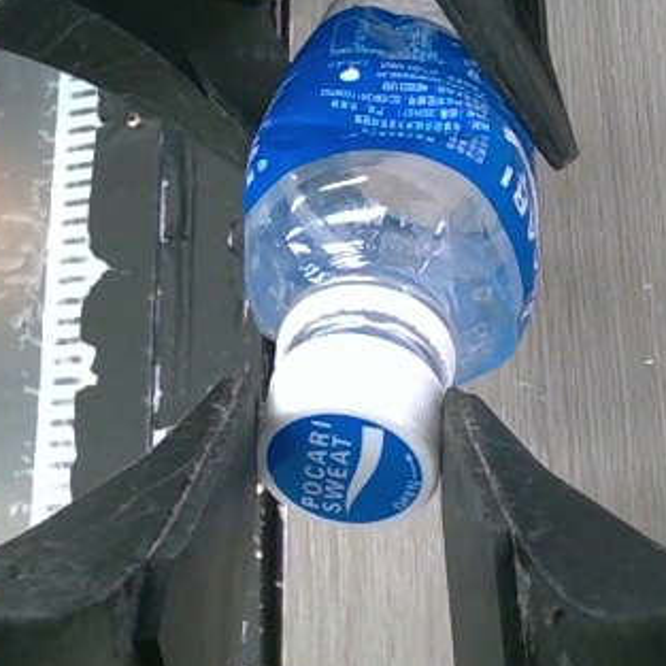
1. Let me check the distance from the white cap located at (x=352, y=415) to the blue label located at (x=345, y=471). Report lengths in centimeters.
1.0
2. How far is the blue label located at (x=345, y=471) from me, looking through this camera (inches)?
5.4
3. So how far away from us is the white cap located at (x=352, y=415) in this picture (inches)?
5.2
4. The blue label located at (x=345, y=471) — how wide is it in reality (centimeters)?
2.3
